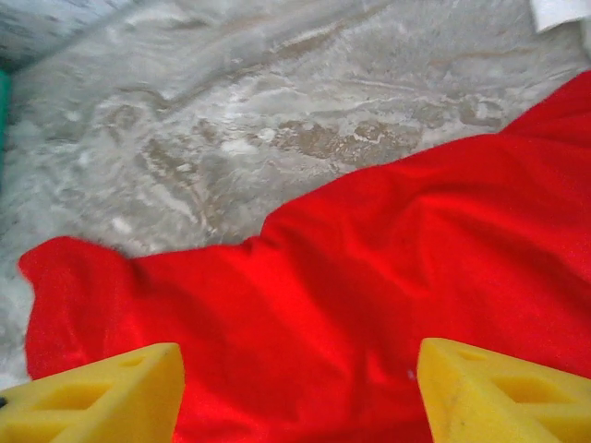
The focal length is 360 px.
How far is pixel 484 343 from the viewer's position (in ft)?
0.706

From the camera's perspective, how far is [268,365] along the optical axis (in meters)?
0.257

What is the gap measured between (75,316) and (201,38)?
30.5cm

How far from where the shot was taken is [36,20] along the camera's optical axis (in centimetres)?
47.5

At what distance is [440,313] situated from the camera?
9.01 inches

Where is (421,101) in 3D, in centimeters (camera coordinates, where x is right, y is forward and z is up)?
(9.0, 25.9, 8.7)

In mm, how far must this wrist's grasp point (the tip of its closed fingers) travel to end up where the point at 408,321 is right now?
163

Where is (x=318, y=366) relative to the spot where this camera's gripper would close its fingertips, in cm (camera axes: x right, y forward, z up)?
(1.3, 14.8, -6.2)

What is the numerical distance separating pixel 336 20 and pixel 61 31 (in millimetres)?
420

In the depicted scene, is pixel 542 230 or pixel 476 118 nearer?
pixel 542 230

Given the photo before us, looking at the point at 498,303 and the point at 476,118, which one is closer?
the point at 498,303

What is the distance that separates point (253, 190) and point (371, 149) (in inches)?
4.14

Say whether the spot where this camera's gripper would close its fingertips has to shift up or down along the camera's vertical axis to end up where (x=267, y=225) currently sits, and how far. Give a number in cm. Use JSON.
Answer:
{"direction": "up", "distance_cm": 3.3}

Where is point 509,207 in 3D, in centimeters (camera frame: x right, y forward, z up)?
(12.5, 21.1, 0.9)

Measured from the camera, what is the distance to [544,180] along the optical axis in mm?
209

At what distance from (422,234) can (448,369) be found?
0.525ft

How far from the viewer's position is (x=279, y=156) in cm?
30.4

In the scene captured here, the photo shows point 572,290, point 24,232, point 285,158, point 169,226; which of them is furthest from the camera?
point 24,232

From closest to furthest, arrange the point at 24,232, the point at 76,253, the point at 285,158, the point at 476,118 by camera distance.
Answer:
the point at 476,118
the point at 285,158
the point at 76,253
the point at 24,232

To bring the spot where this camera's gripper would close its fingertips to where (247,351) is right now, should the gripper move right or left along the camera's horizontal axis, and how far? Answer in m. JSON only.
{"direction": "left", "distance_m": 0.038}

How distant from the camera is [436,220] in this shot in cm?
22.4

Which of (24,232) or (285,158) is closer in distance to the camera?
(285,158)

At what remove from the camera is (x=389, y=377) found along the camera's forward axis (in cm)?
23.5

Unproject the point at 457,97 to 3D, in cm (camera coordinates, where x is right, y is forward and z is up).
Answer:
(11.2, 24.9, 8.7)

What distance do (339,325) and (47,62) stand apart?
0.533m

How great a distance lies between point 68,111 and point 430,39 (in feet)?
1.407

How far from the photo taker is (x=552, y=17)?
219 mm
